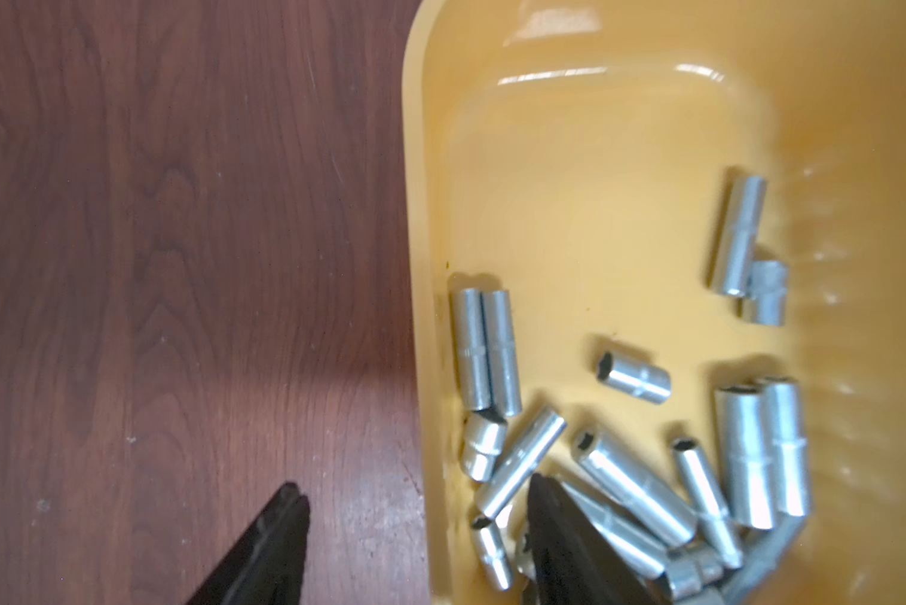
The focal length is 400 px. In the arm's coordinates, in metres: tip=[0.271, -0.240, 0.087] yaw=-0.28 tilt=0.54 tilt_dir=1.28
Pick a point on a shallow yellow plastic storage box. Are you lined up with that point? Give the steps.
Shallow yellow plastic storage box: pixel (420, 207)
Where the gripper would land: (424, 459)
Error right in the image: about -0.001 m
Error up in the image: about 0.065 m
Image right, in the arm's axes = (cos(yaw), sin(yaw)) = (cos(-0.28), sin(-0.28)) = (0.961, -0.276)
Image up, in the arm's axes = (-sin(yaw), cos(yaw)) = (0.276, 0.961)
Move = error right * image right + error up * image up = -0.001 * (0.961, -0.276) + 0.065 * (0.276, 0.961) = (0.017, 0.063) m
Goal = tip + move = (0.271, -0.240) + (0.017, 0.063) = (0.288, -0.177) m
Distance to move = sqrt(0.017^2 + 0.063^2) = 0.065 m
Lined up (within 0.02 m)? 0.065 >= 0.02, so no
